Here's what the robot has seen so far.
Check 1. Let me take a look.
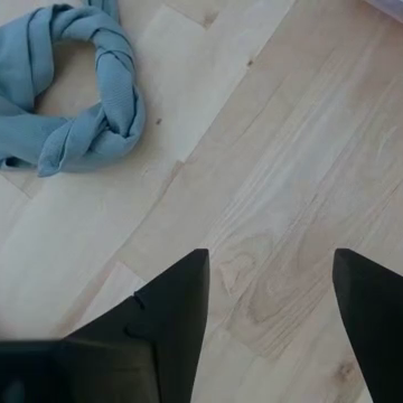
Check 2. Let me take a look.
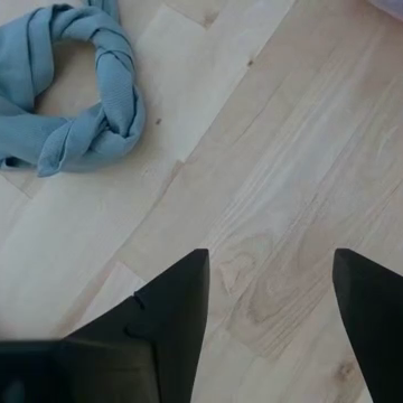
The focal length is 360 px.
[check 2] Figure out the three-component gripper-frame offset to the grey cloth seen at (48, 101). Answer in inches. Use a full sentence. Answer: In the end effector's own frame, reaching the grey cloth seen at (48, 101) takes a move of 6.8 inches to the left, 1.3 inches up and 8.5 inches forward.
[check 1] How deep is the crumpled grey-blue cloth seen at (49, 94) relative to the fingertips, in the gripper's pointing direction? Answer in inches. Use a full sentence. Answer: Moving straight along its axis, the tool tip reaches the level of the crumpled grey-blue cloth seen at (49, 94) after 8.6 inches.
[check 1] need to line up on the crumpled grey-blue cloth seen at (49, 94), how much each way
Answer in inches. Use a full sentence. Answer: The planar move that aligns the end effector with the crumpled grey-blue cloth seen at (49, 94) is 6.8 inches to the left and 1.6 inches up.
